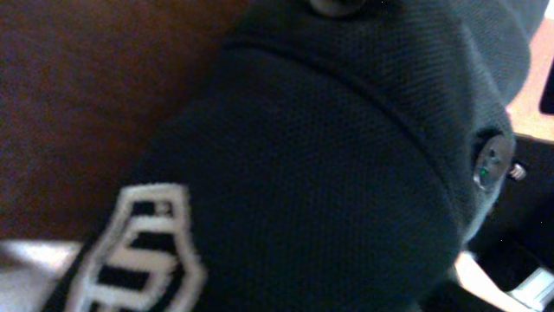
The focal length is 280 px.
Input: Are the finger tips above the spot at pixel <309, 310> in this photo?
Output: Yes.
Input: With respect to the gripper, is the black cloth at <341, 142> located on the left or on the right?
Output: That's right.
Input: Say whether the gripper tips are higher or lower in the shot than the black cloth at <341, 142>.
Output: In the shot, the gripper tips appear lower than the black cloth at <341, 142>.
